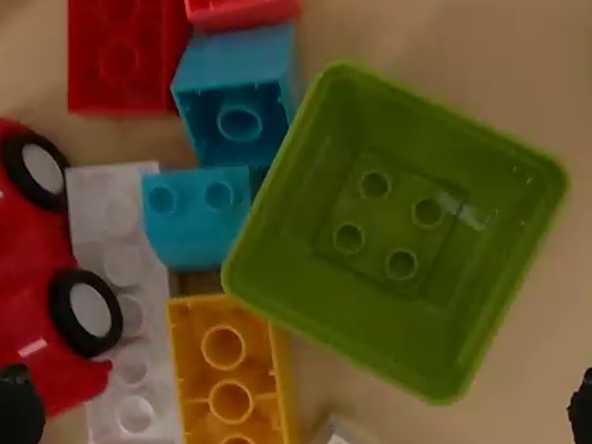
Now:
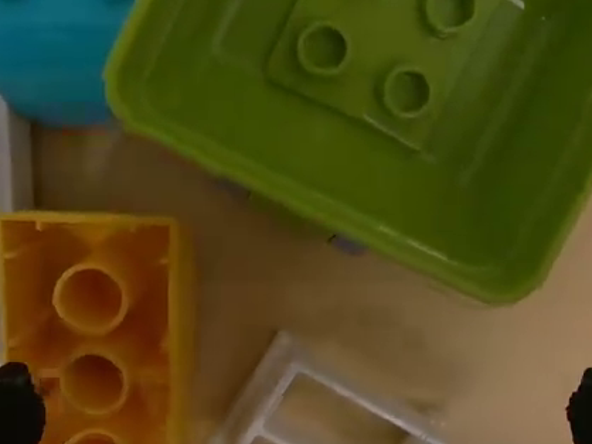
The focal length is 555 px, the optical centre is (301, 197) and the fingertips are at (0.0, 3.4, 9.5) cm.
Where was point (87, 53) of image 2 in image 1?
[211, 240]
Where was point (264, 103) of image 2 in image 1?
[312, 272]
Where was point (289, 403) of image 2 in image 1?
out of view
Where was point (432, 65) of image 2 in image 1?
[416, 247]
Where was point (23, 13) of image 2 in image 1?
[176, 224]
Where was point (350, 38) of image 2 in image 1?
[364, 232]
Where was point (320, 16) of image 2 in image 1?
[346, 218]
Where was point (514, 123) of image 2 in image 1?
[473, 285]
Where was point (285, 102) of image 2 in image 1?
[324, 266]
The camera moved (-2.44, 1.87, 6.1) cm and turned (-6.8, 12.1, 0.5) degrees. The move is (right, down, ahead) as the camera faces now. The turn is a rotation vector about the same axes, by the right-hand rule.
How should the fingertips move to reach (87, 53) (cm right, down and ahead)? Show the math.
In image 1: (211, 240)
Lens distortion: small
With the camera's turn undone = (211, 240) rotated by (6.8, -12.1, -0.5) degrees = (85, 176)
Parallax in y = 176 - 53 = 123 px
Pixels from centre = 176 - 197 = -21 px
Depth = (focal length * move down - pixels from centre * move ahead) / parallax = (555 * 1.87 - (-21) * 6.1) / 123 = (1037.85 - (-128.1)) / 123 = 1165.95 / 123 = 9.5 cm
Right of the camera = (x - centre x) * depth / focal length = (87 - 301) * 9.5 / 555 = -3.7 cm
Down from the camera = (y - centre y) * depth / focal length = (53 - 197) * 9.5 / 555 = -2.5 cm
Offset = (right, down, depth) - fingertips = (-3.7, -2.5, 9.5) - (0.0, 3.4, 9.5) = (-3.7, -5.9, 0.0) cm
Between the fingers? no
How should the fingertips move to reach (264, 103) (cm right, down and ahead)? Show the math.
In image 1: (312, 272)
Lens distortion: small
With the camera's turn undone = (312, 272) rotated by (6.8, -12.1, -0.5) degrees = (194, 207)
Parallax in y = 207 - 103 = 104 px
Pixels from centre = 207 - 197 = 10 px
Depth = (focal length * move down - pixels from centre * move ahead) / parallax = (555 * 1.87 - 10 * 6.1) / 104 = (1037.85 - 61) / 104 = 976.85 / 104 = 9.4 cm
Right of the camera = (x - centre x) * depth / focal length = (264 - 301) * 9.4 / 555 = -0.6 cm
Down from the camera = (y - centre y) * depth / focal length = (103 - 197) * 9.4 / 555 = -1.6 cm
Offset = (right, down, depth) - fingertips = (-0.6, -1.6, 9.4) - (0.0, 3.4, 9.5) = (-0.6, -5.0, -0.1) cm
Between the fingers? no
